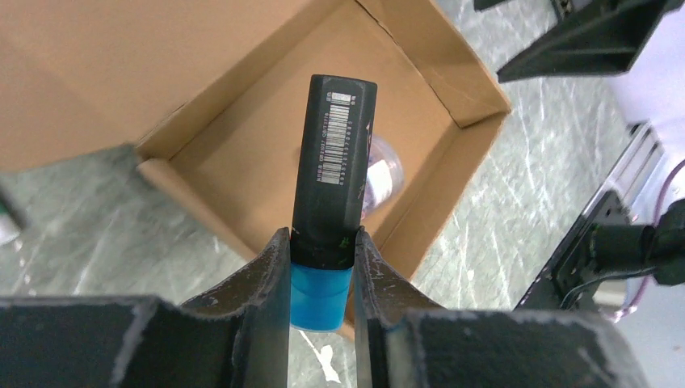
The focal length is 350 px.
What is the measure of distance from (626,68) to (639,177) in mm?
446

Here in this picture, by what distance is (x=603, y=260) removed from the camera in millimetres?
437

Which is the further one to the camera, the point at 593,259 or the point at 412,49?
the point at 593,259

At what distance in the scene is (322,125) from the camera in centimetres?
12.9

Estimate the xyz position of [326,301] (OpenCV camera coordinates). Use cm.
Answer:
(-0.6, 3.9, 13.1)

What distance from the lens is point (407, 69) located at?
35.7cm

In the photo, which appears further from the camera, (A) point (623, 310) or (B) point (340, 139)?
(A) point (623, 310)

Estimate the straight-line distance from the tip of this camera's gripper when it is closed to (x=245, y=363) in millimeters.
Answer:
101

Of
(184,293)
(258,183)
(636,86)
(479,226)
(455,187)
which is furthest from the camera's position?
(636,86)

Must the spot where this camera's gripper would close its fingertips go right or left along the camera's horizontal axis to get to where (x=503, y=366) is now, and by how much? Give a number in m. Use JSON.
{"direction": "right", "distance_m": 0.020}

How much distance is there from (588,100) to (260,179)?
0.52 metres

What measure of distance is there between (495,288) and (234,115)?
320mm

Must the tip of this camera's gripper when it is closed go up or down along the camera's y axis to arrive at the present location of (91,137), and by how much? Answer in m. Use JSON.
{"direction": "up", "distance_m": 0.047}

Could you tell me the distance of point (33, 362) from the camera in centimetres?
3.0

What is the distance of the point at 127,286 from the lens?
8.91 inches

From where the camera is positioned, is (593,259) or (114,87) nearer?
(114,87)

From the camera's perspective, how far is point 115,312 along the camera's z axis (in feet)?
0.11

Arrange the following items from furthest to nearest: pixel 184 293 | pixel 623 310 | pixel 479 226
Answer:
pixel 623 310 > pixel 479 226 > pixel 184 293

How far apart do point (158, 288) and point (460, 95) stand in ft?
1.04

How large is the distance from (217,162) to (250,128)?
0.124 feet

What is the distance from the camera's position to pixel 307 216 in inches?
5.12

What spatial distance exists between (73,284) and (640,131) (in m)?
0.78

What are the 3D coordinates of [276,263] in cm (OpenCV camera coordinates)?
(-1.9, 2.0, 10.3)

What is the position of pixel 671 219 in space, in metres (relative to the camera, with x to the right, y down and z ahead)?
(0.366, 0.026, 0.383)

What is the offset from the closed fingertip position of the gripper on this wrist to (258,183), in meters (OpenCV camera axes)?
(-0.058, -0.027, 0.123)

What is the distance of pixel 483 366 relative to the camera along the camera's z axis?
30mm

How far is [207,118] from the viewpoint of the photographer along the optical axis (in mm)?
248
